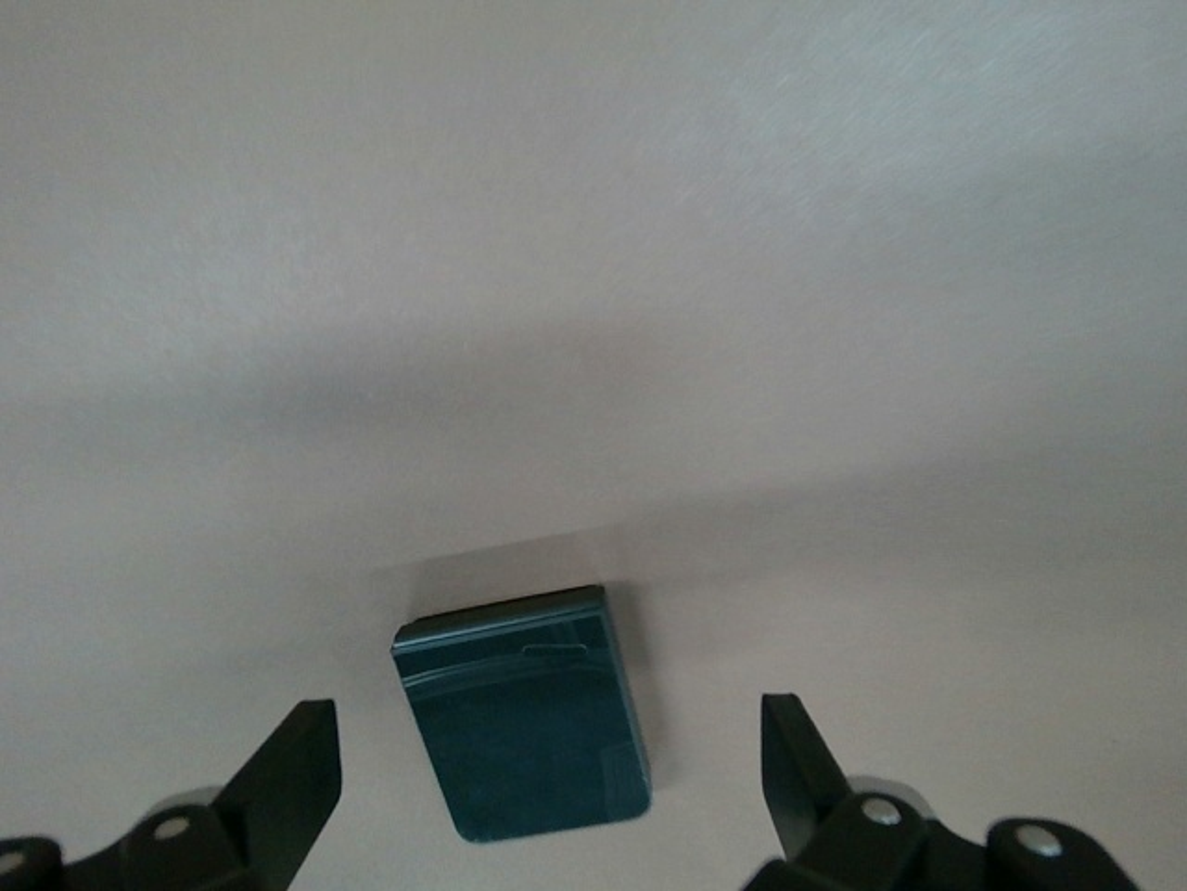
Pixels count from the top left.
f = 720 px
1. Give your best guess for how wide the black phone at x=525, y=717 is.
69 mm
